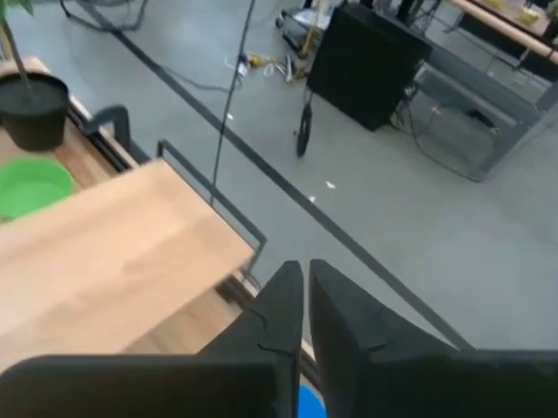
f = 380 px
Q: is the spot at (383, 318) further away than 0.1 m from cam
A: no
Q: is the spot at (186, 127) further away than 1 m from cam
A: yes
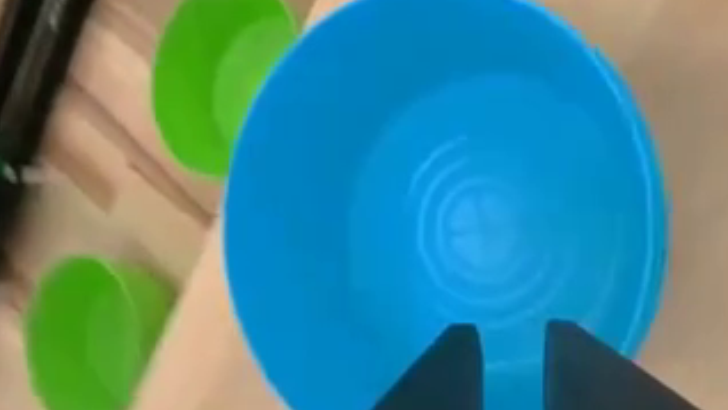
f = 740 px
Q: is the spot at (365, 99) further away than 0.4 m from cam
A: no
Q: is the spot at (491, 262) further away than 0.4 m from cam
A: no
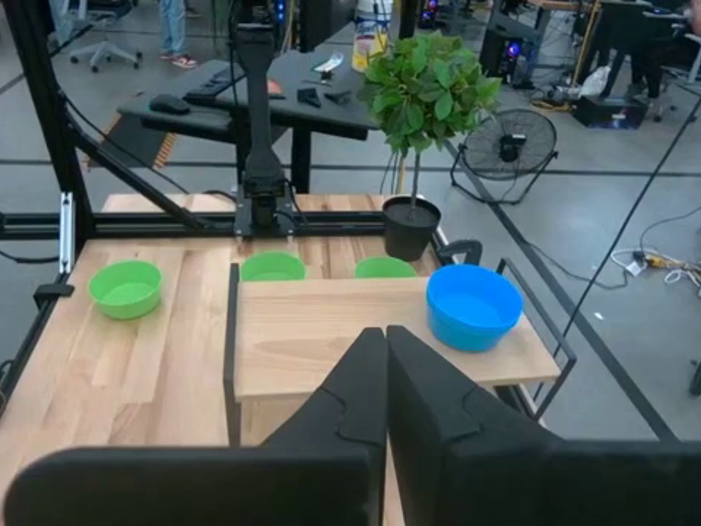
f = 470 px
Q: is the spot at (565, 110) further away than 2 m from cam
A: yes
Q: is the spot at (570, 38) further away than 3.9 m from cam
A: yes
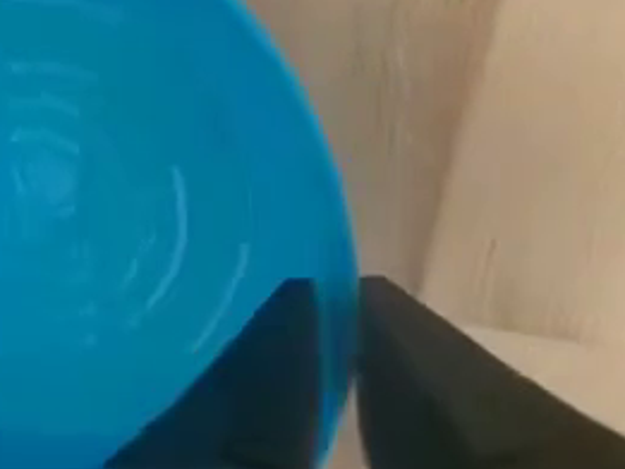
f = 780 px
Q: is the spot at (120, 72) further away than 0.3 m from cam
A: no
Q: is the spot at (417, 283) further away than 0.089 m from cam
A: yes
